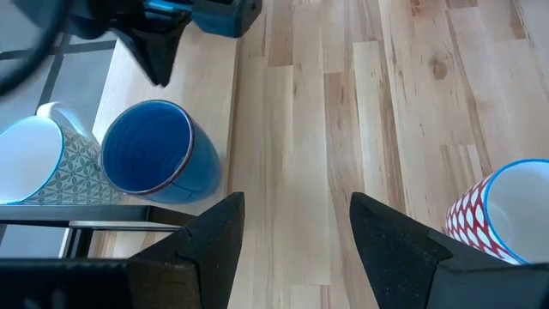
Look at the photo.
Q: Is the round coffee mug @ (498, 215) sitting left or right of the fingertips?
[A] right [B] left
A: A
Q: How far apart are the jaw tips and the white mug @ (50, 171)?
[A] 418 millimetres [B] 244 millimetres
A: B
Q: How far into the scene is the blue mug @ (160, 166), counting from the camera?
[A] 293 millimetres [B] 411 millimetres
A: A
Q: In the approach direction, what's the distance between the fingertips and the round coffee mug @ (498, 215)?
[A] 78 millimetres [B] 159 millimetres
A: B
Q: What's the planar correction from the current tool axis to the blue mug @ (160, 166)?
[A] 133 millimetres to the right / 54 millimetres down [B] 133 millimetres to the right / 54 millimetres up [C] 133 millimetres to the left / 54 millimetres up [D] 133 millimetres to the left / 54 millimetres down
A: D
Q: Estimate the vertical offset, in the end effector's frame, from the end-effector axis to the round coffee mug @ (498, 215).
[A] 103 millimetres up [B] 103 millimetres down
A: B
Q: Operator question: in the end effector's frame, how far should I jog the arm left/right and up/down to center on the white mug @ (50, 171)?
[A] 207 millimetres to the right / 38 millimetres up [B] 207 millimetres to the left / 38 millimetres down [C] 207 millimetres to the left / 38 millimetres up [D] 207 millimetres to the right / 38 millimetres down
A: B
